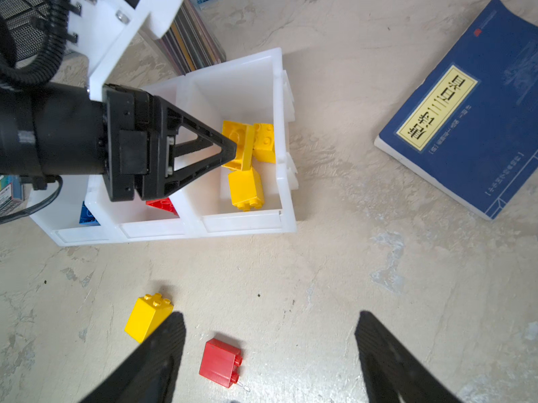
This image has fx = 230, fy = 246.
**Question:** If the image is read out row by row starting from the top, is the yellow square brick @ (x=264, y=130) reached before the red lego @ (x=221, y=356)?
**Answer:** yes

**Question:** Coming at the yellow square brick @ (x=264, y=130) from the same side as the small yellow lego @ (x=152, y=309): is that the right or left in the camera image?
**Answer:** left

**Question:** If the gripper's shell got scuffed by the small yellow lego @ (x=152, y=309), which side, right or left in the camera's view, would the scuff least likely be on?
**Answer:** right

